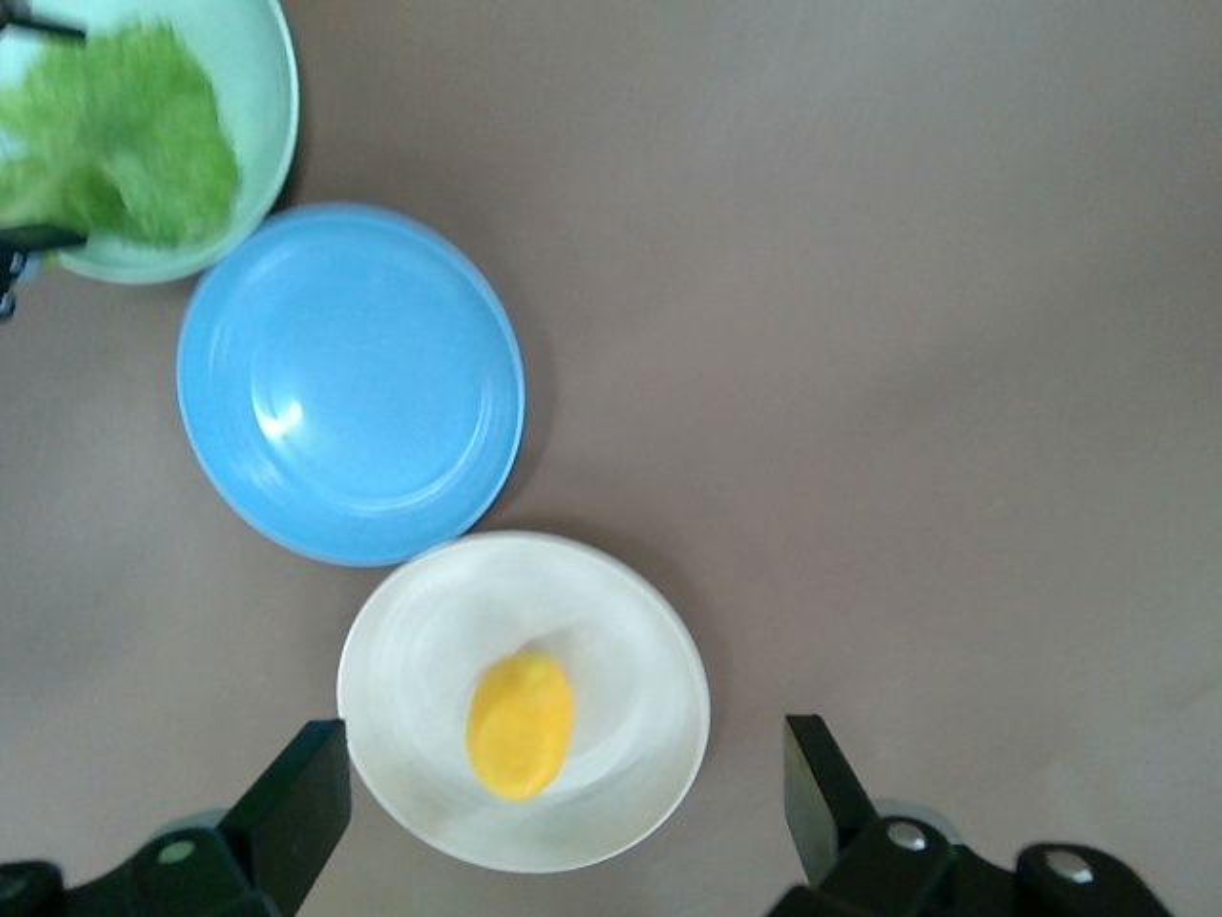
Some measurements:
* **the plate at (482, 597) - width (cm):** 21.9
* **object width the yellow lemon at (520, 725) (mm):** 58
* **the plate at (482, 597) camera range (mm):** 447
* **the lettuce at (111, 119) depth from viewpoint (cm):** 36.2
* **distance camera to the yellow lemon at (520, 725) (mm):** 408
